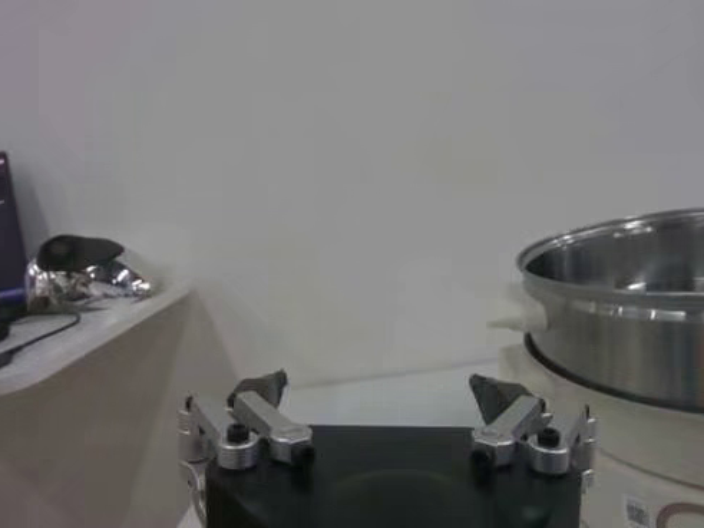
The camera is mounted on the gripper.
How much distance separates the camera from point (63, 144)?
75.6cm.
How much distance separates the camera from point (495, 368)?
69.4cm.
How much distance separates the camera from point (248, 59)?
68.7cm.
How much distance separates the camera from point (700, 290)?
45.3cm.
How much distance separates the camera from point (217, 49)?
69.1cm.
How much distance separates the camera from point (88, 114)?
74.0cm.
